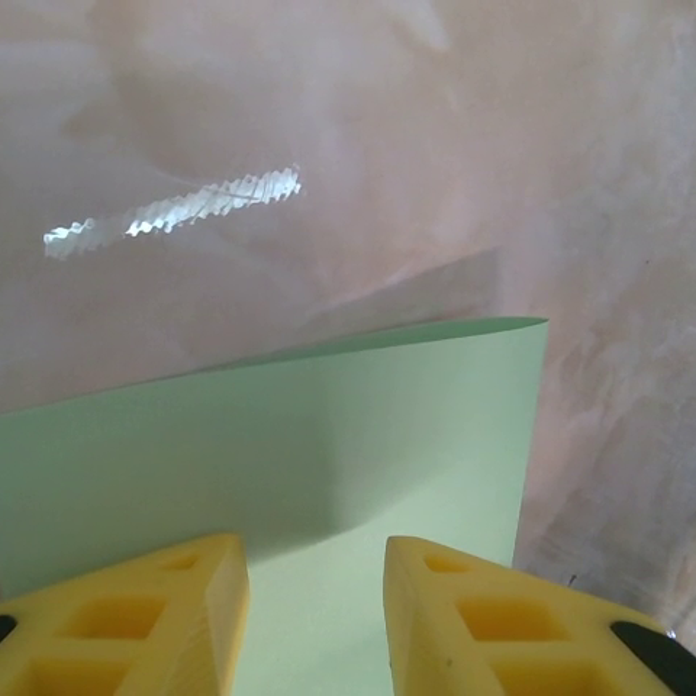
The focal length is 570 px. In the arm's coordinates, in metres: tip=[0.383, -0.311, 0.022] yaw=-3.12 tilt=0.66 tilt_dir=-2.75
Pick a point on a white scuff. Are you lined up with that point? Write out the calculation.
White scuff: pixel (218, 199)
Going straight down, the gripper lands at: (293, 546)
Gap right in the image ≈ -0.012 m
Gap up in the image ≈ 0.057 m
Image right, in the arm's axes = (cos(yaw), sin(yaw)) = (cos(-3.12), sin(-3.12)) = (-1.000, -0.022)
Image up, in the arm's axes = (-sin(yaw), cos(yaw)) = (0.022, -1.000)
Move = gap right · image right + gap up · image up = -0.012 · (-1.000, -0.022) + 0.057 · (0.022, -1.000) = (0.013, -0.057) m
New position = tip + move = (0.383, -0.311) + (0.013, -0.057) = (0.396, -0.368) m
Length of the move = √(0.013² + (-0.057)²) = 0.058 m
Lined up (within 0.02 m)? 0.058 ≥ 0.02, so no
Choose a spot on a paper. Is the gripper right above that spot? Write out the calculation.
Paper: pixel (324, 450)
Going straight down, the gripper lands at: (293, 546)
Gap right in the image ≈ 0.005 m
Gap up in the image ≈ 0.017 m
Image right, in the arm's axes = (cos(yaw), sin(yaw)) = (cos(-3.12), sin(-3.12)) = (-1.000, -0.022)
Image up, in the arm's axes = (-sin(yaw), cos(yaw)) = (0.022, -1.000)
Move = gap right · image right + gap up · image up = 0.005 · (-1.000, -0.022) + 0.017 · (0.022, -1.000) = (-0.005, -0.017) m
New position = tip + move = (0.383, -0.311) + (-0.005, -0.017) = (0.378, -0.328) m
Length of the move = √((-0.005)² + (-0.017)²) = 0.018 m
Lined up (within 0.02 m)? 0.018 < 0.02, so yes
